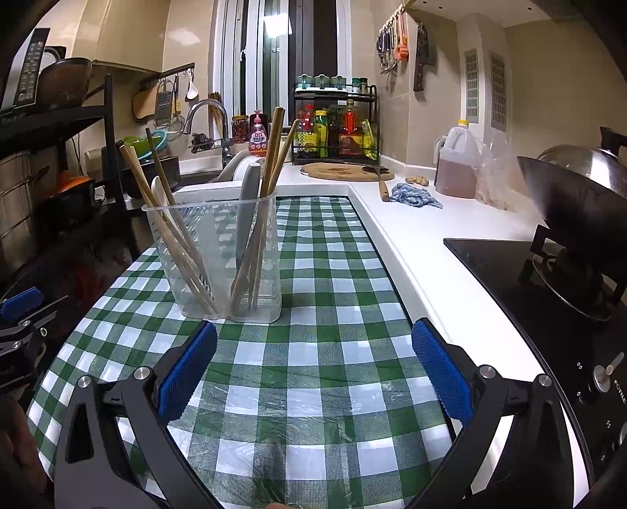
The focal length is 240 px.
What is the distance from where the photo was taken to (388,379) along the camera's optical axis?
0.209 m

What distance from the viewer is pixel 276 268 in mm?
261

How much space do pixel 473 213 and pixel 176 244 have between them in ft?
2.052

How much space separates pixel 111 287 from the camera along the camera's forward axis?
32.4 centimetres

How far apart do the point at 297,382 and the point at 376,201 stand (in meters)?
0.447

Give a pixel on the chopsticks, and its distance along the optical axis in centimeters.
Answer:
(270, 188), 21.9 centimeters

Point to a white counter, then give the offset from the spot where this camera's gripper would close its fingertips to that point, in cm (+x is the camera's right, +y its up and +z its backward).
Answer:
(423, 235), offset (18.5, 7.1, -24.8)

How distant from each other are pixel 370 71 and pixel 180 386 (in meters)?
1.398

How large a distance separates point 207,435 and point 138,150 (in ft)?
4.191

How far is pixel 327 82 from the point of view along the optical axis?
0.906 m

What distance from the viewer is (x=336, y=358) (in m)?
0.236

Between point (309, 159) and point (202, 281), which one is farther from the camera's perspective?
point (309, 159)

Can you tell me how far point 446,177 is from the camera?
24.83 inches

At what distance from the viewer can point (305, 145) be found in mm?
1012

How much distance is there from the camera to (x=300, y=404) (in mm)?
189

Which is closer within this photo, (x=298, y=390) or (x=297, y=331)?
(x=298, y=390)

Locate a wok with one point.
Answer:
(580, 203)

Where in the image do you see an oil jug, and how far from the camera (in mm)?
[459,164], 588 mm

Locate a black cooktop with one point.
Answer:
(520, 274)

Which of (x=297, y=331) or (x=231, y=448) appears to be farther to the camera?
(x=297, y=331)

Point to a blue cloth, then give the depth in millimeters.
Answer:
(415, 195), 524 millimeters

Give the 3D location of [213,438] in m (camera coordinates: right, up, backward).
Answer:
(-0.086, -0.158, -0.150)

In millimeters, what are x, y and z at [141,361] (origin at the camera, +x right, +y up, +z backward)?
(-202, -124, -208)
